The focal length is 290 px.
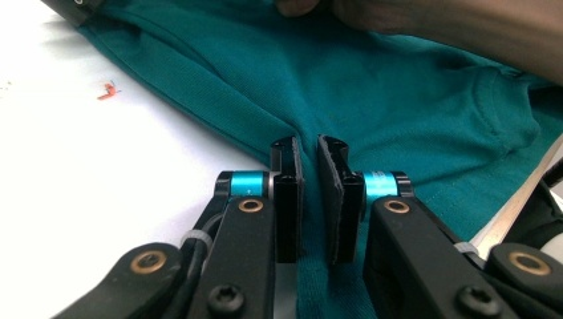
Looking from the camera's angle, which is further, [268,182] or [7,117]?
[7,117]

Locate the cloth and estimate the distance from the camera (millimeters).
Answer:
(372, 85), 156 millimeters

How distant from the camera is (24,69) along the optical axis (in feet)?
0.422

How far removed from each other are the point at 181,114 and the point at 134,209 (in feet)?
0.152

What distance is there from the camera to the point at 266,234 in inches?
2.47

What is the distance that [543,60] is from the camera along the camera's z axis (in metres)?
0.144

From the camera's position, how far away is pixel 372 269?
0.076 meters

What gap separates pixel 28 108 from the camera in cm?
11.6

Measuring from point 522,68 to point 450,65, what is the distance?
35 mm

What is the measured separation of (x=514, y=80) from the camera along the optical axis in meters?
0.169

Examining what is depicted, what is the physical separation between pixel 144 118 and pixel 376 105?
0.353ft

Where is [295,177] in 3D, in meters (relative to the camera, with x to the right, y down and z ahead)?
(0.004, 0.005, 0.080)

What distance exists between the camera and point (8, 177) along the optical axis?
9.6 cm

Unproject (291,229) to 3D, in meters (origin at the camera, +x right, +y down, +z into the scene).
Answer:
(0.003, 0.020, 0.083)

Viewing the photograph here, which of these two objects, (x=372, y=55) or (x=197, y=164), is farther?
(x=372, y=55)

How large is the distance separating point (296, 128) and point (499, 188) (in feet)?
0.277

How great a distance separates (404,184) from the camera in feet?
0.272

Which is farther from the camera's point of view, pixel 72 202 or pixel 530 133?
pixel 530 133
